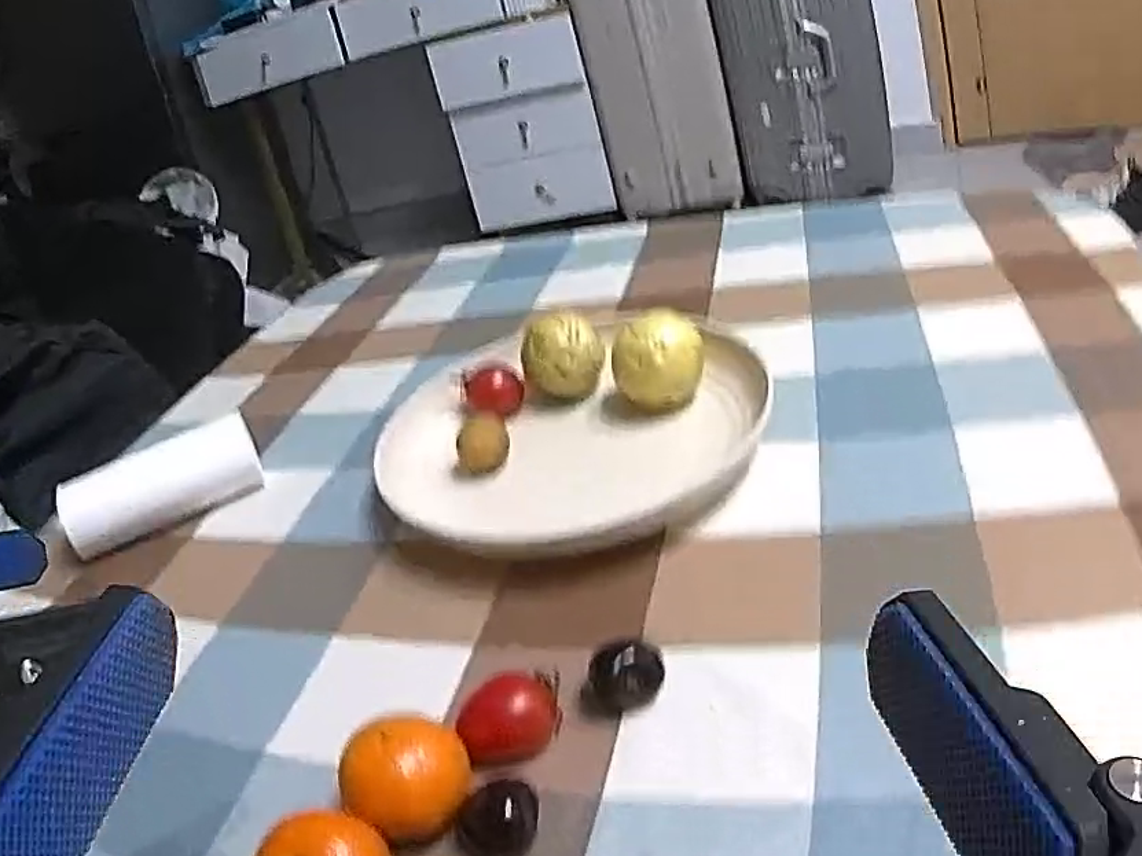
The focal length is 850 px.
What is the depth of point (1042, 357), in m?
0.395
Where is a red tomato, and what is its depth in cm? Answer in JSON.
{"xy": [509, 716], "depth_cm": 26.7}
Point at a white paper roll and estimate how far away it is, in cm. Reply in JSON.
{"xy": [112, 506], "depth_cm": 45.4}
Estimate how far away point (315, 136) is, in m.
2.462
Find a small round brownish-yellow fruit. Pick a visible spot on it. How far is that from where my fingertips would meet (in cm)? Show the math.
Where the fingertips would meet: pixel (528, 601), depth ≈ 12.9 cm
Small round brownish-yellow fruit: pixel (562, 351), depth ≈ 46.3 cm
Forward = object depth − fingertip depth = 46.3 − 12.9 = 33.4 cm
Right of the fingertips ≈ 2.1 cm
Down from the fingertips ≈ -4.6 cm
Total distance = √(forward² + right² + down²) = √(33.4² + 2.1² + (-4.6)²) = 33.8 cm
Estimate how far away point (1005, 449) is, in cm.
34.3
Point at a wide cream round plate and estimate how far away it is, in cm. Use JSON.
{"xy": [592, 474], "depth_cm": 42.1}
